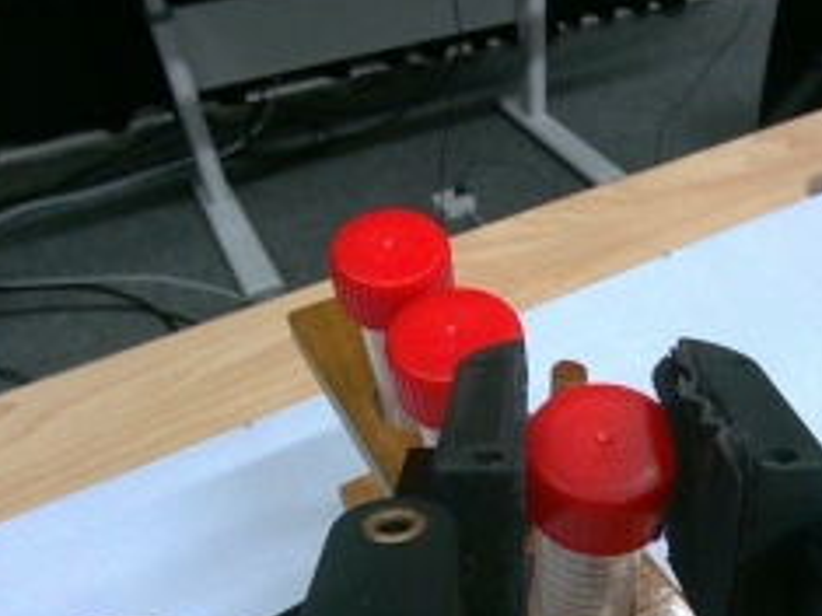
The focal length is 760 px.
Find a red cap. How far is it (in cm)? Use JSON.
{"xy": [603, 460], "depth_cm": 8.7}
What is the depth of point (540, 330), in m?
0.32
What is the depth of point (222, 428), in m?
0.30
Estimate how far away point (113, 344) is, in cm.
128.3
